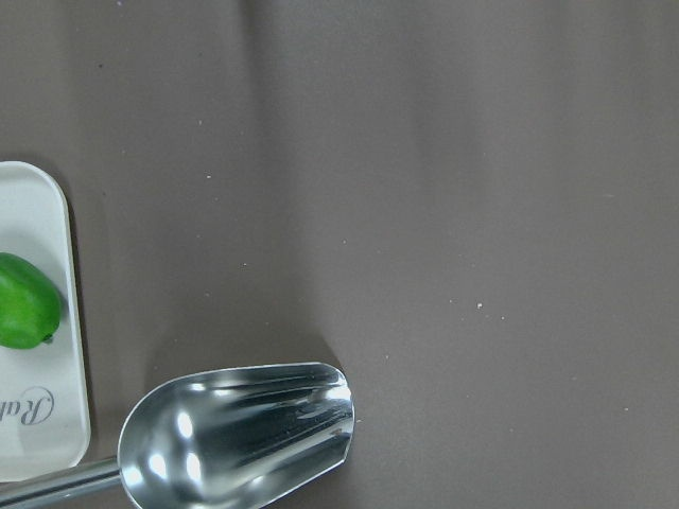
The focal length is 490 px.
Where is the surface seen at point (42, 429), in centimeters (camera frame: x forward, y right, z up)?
(35.0, -21.3, -12.7)

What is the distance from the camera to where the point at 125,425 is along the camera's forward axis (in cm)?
29.8

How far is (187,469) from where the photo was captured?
1.032 feet

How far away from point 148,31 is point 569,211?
12.05 inches

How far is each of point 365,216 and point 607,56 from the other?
18.6 cm

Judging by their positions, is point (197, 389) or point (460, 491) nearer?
point (197, 389)

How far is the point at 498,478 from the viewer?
336mm

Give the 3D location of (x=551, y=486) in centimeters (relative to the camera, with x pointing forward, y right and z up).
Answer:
(33.4, 14.3, -15.9)

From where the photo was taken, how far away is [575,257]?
1.063 feet

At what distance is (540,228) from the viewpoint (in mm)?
324

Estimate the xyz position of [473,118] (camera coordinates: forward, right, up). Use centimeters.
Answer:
(32.2, 8.7, 8.9)

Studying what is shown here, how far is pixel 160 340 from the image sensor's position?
0.344 metres

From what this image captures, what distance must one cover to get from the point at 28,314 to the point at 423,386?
25.9 cm

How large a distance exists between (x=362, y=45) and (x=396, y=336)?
0.643 feet

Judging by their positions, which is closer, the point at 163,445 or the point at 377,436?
the point at 163,445

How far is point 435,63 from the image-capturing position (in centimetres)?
32.2

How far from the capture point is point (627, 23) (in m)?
0.313

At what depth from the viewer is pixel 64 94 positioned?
33.7cm

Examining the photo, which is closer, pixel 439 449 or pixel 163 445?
pixel 163 445

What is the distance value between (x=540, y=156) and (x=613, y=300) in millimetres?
107

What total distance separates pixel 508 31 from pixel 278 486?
1.086 feet
